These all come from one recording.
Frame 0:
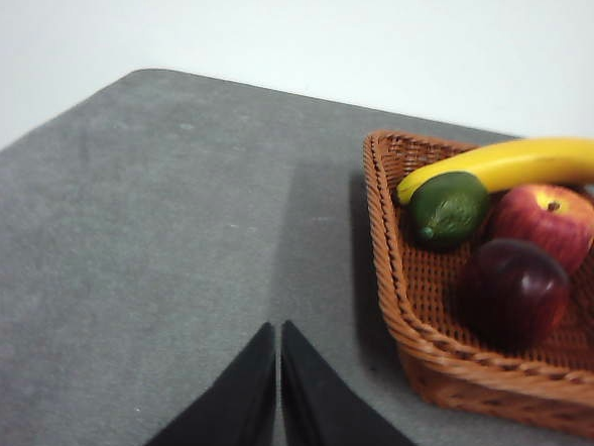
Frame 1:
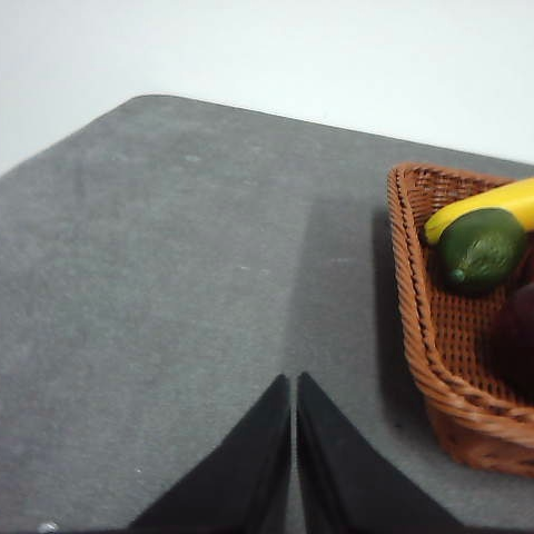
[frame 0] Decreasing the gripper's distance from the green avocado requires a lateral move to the right.
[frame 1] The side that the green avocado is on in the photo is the right.
